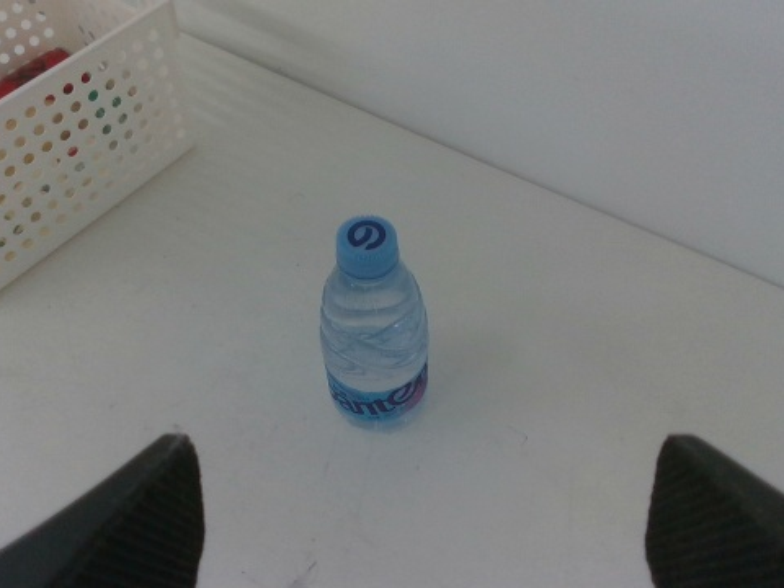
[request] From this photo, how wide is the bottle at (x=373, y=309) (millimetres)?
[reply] about 62 millimetres
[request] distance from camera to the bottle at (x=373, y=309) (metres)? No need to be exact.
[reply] about 0.40 metres
